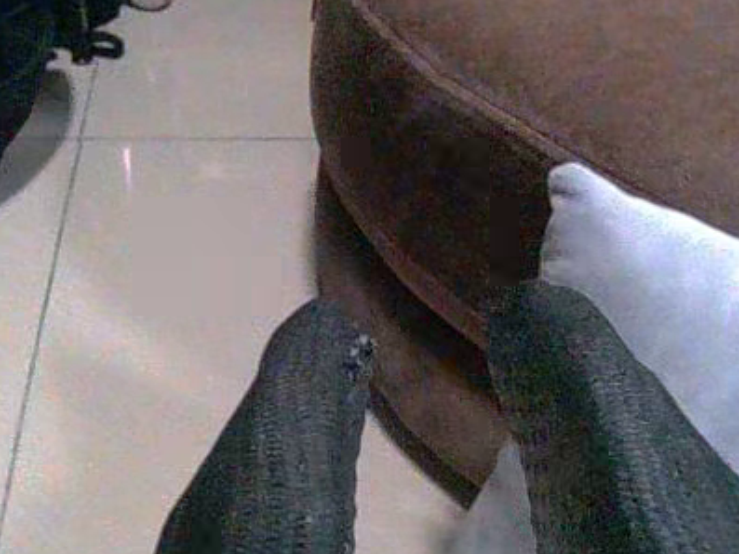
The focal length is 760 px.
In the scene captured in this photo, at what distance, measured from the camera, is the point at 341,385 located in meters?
0.08

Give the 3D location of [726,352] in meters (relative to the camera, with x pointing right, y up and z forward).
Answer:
(0.117, -0.025, 0.245)

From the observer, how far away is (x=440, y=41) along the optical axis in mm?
393

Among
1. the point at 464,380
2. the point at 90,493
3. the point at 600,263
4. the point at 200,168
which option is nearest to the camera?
the point at 600,263

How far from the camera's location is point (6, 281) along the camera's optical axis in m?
0.72

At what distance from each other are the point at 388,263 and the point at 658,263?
255 millimetres

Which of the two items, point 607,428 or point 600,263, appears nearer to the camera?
point 607,428

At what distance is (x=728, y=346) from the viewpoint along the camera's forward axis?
0.24m

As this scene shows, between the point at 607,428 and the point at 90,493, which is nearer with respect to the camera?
the point at 607,428

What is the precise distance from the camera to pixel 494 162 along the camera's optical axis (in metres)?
0.37

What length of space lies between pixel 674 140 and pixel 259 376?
29.0cm

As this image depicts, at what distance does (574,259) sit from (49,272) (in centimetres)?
59.6

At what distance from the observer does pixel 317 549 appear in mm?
61

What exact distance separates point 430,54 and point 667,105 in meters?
0.12

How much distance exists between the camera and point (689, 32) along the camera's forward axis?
355 mm

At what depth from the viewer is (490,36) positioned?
14.95 inches

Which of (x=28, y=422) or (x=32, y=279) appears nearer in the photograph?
(x=28, y=422)

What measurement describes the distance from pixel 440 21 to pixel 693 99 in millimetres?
137

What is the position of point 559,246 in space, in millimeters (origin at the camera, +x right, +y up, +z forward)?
(72, 12, 287)

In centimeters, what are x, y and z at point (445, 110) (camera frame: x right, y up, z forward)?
(3.9, 8.5, 38.7)

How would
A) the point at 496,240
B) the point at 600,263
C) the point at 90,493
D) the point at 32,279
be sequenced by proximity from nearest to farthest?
the point at 600,263, the point at 496,240, the point at 90,493, the point at 32,279

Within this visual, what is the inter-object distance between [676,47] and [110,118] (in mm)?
726

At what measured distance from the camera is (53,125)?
2.912 ft
